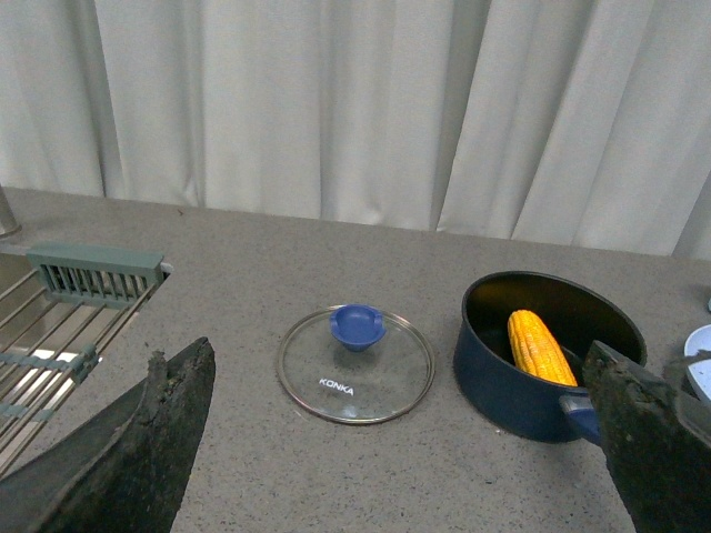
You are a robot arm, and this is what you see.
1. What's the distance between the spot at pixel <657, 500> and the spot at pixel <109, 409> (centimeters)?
around 9.6 cm
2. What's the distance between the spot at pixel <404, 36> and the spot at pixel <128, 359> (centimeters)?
around 52.3 cm
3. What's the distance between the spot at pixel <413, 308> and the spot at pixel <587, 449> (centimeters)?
around 24.5 cm
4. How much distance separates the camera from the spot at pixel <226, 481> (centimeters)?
around 35.8 cm
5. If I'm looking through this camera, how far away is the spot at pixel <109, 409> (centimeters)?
around 7.4 cm
